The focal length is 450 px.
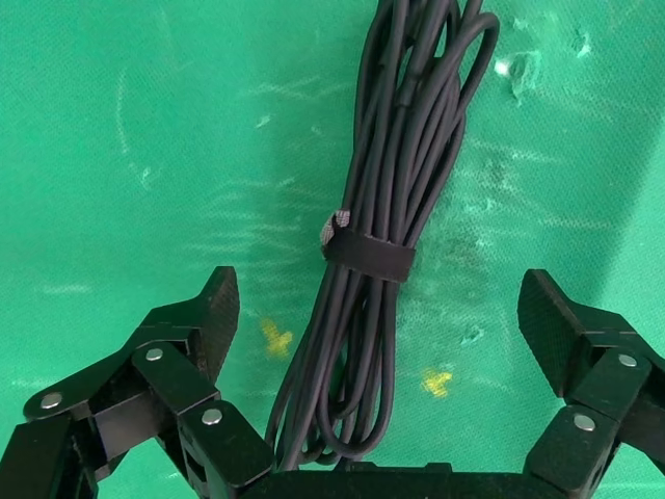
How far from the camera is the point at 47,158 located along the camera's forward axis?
161mm

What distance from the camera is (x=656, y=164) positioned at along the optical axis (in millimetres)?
143

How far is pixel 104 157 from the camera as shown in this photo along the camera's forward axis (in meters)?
0.159

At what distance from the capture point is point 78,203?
163mm

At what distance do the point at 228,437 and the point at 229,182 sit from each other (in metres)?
0.096

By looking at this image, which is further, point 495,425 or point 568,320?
point 495,425

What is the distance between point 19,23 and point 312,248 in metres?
0.121

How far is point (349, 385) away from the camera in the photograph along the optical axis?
145 mm

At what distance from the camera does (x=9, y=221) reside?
0.548 ft

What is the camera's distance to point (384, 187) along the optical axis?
131 millimetres

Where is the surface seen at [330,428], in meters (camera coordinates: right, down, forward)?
(0.000, 0.058, 0.146)

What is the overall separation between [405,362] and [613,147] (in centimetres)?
10.2

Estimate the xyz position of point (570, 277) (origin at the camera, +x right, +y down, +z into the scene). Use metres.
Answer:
(0.083, 0.010, 0.154)

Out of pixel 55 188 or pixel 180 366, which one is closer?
pixel 180 366

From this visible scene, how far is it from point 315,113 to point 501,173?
65 mm

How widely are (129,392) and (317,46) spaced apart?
0.114 meters

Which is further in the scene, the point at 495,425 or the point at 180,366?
the point at 495,425

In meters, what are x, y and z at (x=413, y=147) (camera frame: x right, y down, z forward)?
(0.023, -0.029, 0.127)

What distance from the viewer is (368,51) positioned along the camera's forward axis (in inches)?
5.29

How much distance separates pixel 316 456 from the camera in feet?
0.495

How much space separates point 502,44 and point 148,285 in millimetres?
146
